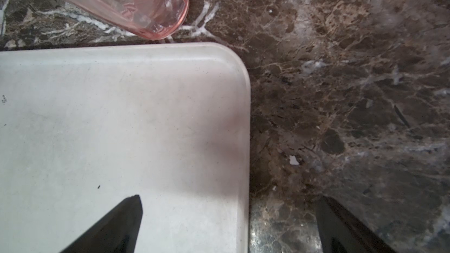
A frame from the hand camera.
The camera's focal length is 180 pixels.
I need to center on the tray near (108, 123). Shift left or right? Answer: left
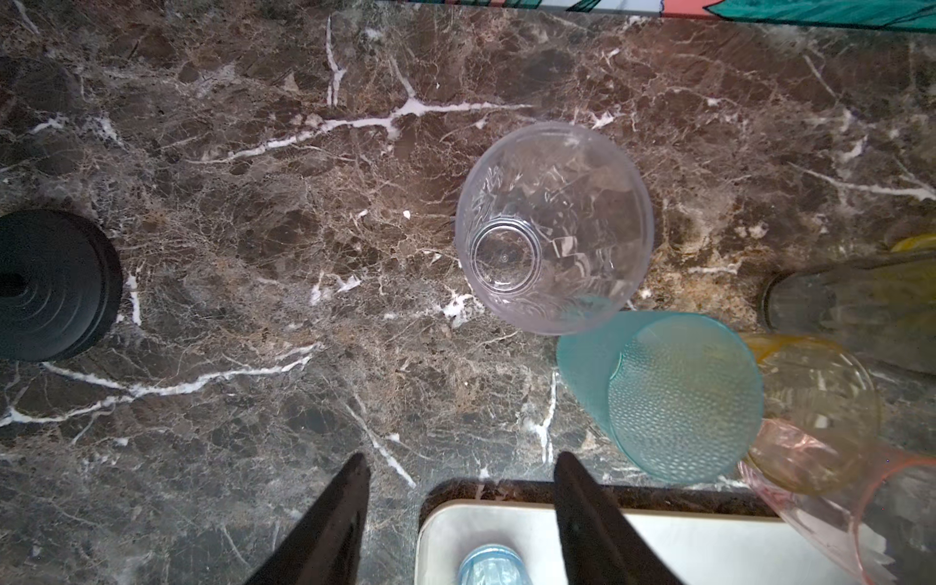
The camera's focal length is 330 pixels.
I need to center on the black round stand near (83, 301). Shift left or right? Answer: left
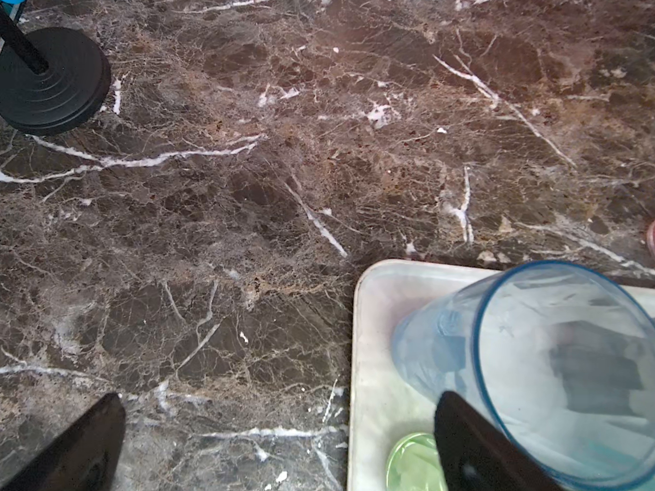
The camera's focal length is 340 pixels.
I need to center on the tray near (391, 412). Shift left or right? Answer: right
